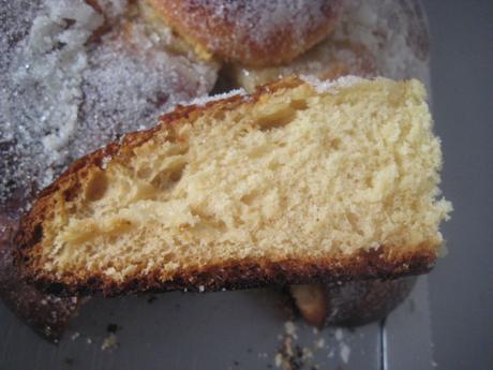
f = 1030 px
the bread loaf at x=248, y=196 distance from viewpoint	274mm.
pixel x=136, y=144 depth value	273mm.
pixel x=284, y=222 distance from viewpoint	273mm.
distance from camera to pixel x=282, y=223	273mm.
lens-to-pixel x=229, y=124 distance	275mm.
